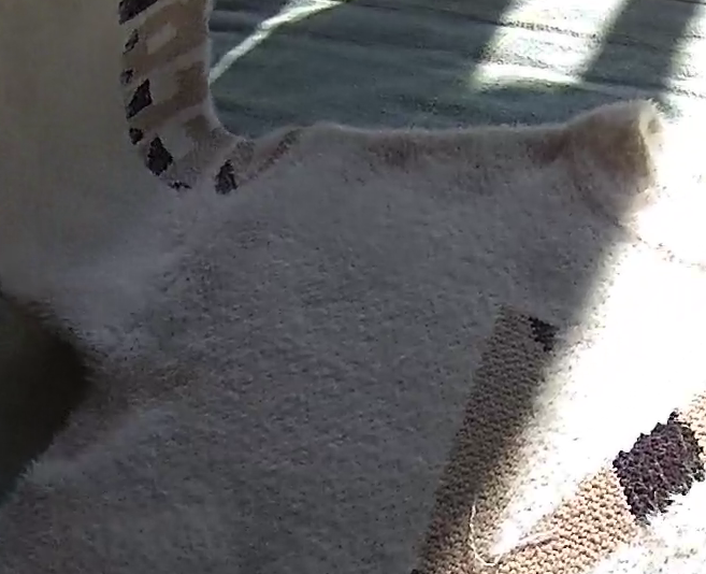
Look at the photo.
- measured distance the fluffy white sweater near (477, 378) to pixel (586, 152): 5.2 inches
- depth at the fluffy white sweater near (477, 378): 11.4 inches
- pixel (556, 567) distance to camera: 8.9 inches
- nearer item, pixel (524, 26) vs pixel (133, 434): pixel (133, 434)
- measured depth of pixel (586, 152): 14.0 inches
